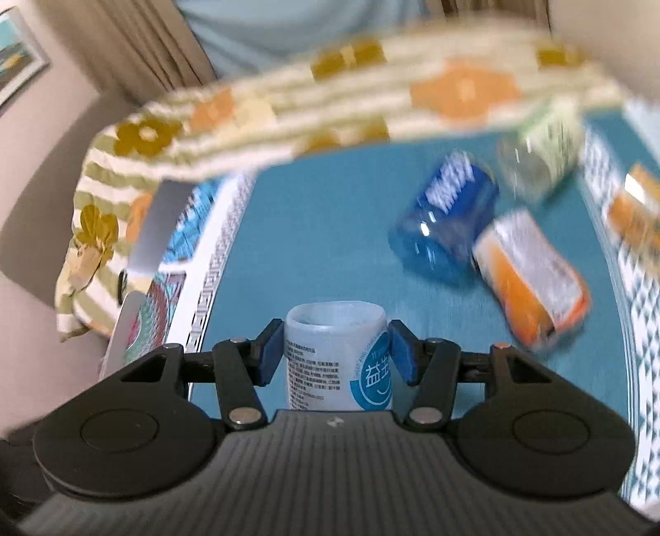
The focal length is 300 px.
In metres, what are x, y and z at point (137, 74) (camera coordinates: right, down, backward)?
(-1.006, -0.916, -1.131)

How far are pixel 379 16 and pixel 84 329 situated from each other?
70.88 inches

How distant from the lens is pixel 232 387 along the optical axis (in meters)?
0.069

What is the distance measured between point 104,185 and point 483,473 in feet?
4.149

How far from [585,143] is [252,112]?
3.091ft

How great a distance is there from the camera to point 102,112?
110.0 cm

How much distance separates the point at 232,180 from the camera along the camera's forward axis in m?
0.426

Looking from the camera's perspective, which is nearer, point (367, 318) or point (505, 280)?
point (367, 318)

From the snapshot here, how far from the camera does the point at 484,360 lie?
0.086m

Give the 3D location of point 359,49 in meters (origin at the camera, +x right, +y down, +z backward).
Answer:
(0.088, -0.698, -0.884)

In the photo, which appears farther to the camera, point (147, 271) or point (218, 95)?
point (218, 95)

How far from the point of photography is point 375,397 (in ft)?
0.390

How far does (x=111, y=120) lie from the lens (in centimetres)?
115.9

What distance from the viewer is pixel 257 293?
0.981ft

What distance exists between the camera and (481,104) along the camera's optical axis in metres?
0.586

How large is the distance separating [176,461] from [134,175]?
1.178 meters

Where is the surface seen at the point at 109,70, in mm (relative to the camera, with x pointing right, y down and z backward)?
(-1188, -966, -1078)

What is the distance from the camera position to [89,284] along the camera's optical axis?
2.625 feet

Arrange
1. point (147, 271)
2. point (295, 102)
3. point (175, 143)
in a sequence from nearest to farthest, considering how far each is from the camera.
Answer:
point (147, 271), point (295, 102), point (175, 143)

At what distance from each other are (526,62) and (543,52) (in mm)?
109

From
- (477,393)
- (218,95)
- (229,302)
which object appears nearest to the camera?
(477,393)

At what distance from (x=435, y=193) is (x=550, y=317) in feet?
0.376

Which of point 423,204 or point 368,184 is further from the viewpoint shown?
point 368,184
